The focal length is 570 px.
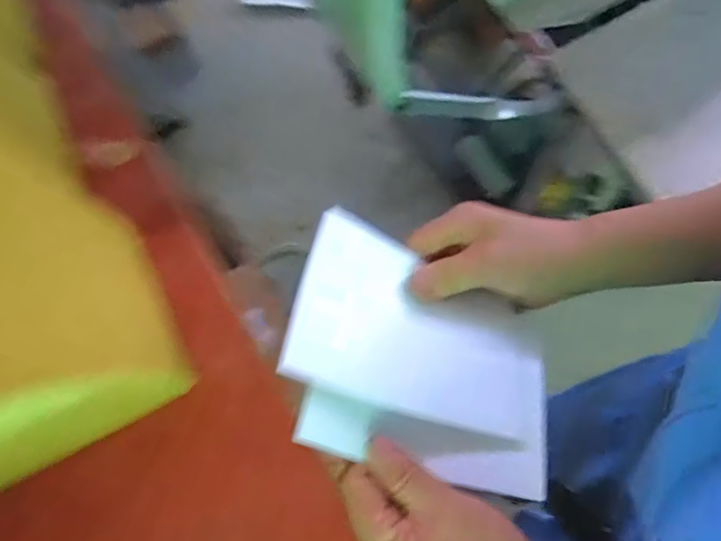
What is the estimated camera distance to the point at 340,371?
31.6 cm

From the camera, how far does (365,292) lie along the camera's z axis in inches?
13.91

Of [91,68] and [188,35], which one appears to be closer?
[91,68]

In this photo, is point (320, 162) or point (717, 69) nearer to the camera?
point (717, 69)

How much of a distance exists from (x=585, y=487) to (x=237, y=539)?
0.34 meters

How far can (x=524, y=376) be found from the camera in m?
0.36

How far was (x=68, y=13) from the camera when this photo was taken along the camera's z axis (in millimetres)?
1149

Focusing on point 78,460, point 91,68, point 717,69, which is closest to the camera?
point 78,460

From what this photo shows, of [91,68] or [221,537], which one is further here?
[91,68]

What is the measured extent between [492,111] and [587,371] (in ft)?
3.03

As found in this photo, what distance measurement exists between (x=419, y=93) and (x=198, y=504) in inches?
13.06

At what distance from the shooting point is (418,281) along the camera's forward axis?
37.6 cm

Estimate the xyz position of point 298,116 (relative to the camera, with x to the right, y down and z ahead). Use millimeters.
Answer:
(-140, -349, 1303)

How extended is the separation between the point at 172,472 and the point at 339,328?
133mm

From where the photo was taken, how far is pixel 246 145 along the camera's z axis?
51.90 inches

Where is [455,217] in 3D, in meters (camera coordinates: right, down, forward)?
(0.064, -0.036, 0.382)

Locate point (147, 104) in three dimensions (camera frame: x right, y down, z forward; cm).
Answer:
(-44.4, -34.7, 122.7)

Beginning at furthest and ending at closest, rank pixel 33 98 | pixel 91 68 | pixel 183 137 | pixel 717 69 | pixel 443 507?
pixel 183 137 → pixel 91 68 → pixel 717 69 → pixel 33 98 → pixel 443 507

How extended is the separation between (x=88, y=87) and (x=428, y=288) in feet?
3.43

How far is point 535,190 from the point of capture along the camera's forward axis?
39.77 inches

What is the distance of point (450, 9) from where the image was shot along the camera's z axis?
0.86m

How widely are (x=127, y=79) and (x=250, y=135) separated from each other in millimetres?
267

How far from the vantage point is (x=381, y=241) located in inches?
14.54
